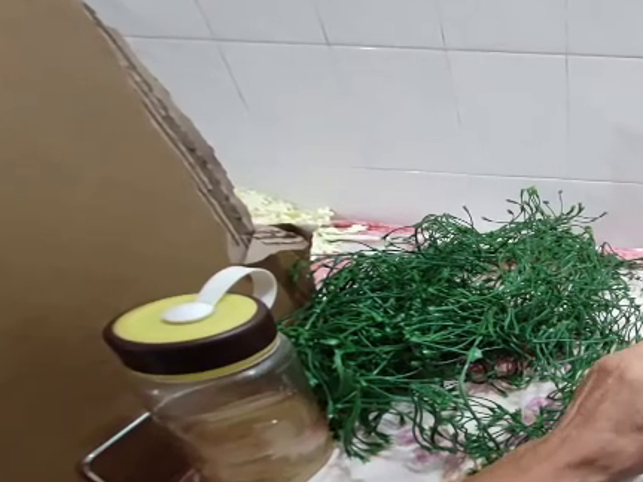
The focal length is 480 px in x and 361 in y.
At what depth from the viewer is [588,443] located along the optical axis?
0.707ft

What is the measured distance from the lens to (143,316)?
330 millimetres

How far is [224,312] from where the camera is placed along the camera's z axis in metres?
0.325

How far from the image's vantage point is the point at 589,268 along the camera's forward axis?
1.470 ft

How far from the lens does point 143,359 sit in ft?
1.043

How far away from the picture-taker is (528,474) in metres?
0.227

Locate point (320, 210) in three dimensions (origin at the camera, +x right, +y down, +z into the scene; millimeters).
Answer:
(-1, -62, 899)

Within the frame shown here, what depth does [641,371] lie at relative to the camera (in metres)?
0.217

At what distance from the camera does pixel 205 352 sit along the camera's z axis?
316 millimetres

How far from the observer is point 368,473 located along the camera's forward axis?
14.60 inches
